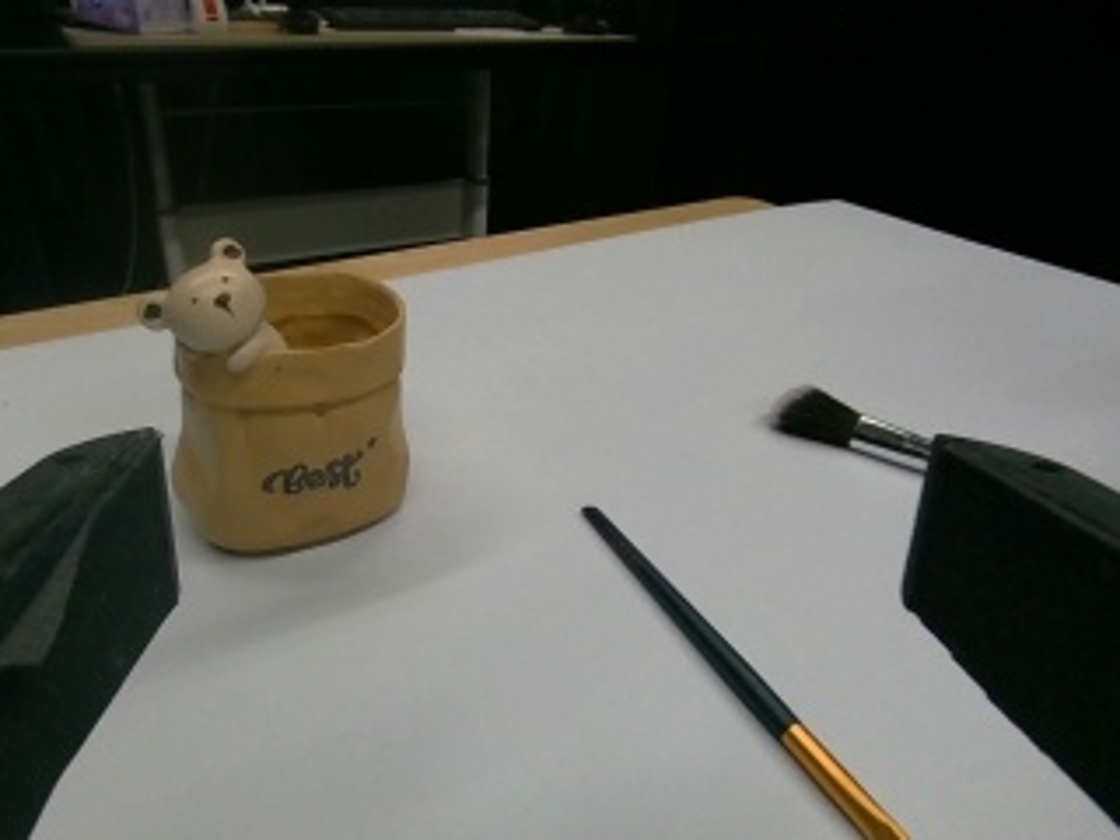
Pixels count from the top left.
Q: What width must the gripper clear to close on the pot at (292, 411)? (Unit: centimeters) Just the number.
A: 7.2
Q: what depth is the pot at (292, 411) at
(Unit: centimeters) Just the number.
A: 23.6
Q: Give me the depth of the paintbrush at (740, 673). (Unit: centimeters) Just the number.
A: 22.3
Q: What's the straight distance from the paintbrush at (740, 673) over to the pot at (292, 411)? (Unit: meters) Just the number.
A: 0.156
